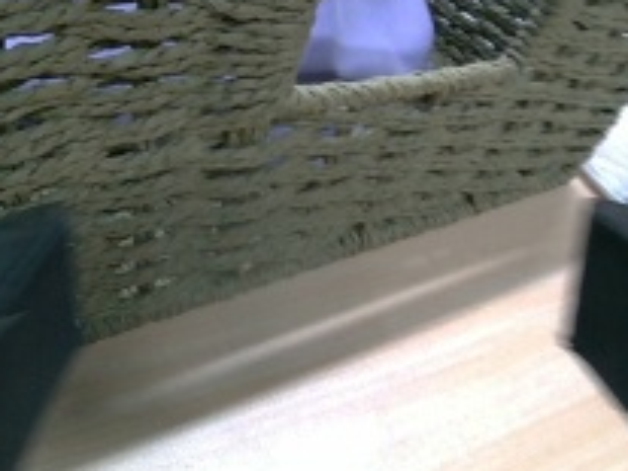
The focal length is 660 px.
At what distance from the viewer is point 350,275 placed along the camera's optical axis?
0.220 metres

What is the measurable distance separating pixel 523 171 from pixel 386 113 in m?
0.097

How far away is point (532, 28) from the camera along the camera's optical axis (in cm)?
18.7

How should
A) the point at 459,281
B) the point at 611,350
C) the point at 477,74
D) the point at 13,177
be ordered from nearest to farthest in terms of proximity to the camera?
the point at 611,350
the point at 13,177
the point at 477,74
the point at 459,281

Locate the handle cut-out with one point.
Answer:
(377,28)

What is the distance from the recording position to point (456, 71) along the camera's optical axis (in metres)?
0.183

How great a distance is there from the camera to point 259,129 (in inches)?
6.12

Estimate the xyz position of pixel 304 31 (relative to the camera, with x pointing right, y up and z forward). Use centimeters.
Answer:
(-0.2, 4.4, 14.0)

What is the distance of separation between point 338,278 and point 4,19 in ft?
0.455

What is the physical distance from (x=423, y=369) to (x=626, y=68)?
13.1cm

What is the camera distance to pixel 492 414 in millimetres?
199

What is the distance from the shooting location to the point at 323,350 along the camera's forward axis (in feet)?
0.646

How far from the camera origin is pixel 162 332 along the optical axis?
18.5 cm

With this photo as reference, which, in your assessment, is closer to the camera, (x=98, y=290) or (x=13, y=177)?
(x=13, y=177)

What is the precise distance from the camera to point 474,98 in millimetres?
199

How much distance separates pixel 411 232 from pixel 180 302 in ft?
0.301

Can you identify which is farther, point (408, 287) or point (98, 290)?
point (408, 287)

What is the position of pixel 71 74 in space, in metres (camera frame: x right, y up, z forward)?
(-0.045, 0.030, 0.116)
